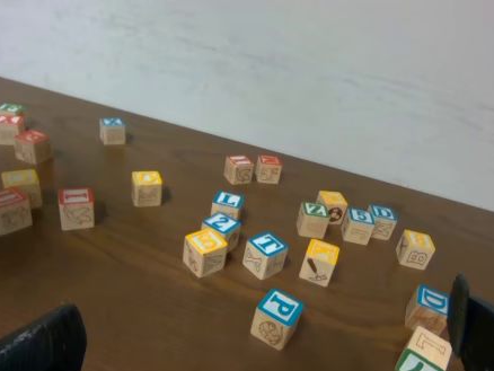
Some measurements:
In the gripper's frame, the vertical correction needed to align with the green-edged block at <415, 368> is 0.166 meters down.
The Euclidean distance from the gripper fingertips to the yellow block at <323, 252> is 0.274 meters.
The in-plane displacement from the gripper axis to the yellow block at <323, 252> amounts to 0.058 meters right and 0.124 meters down.
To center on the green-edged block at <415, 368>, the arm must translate right.
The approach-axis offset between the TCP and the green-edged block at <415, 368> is 0.134 meters.
